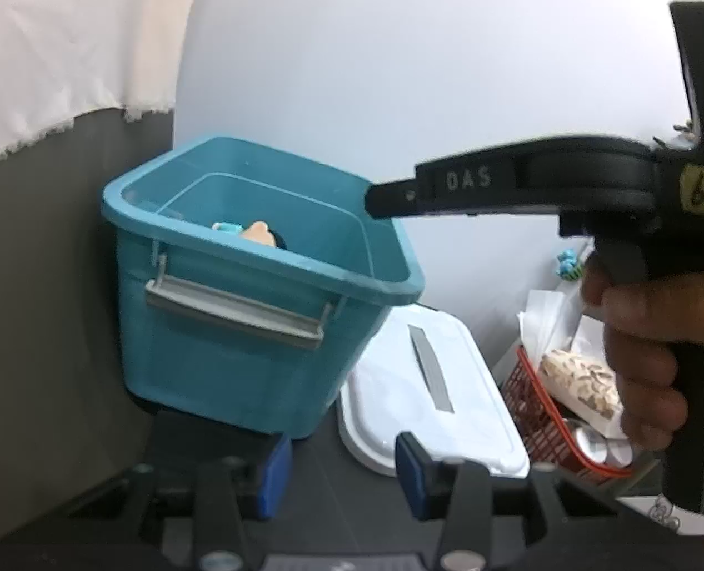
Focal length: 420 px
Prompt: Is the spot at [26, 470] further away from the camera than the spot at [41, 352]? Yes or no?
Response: no

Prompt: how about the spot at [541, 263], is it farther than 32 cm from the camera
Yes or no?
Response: yes

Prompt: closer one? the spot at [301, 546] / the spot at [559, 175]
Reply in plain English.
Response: Comparing how far the spot at [301, 546] and the spot at [559, 175] are from the camera, the nearer is the spot at [559, 175].

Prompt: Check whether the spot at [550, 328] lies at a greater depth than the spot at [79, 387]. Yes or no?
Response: yes

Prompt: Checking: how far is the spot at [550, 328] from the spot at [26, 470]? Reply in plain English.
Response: The spot at [550, 328] and the spot at [26, 470] sit about 55.5 cm from each other.

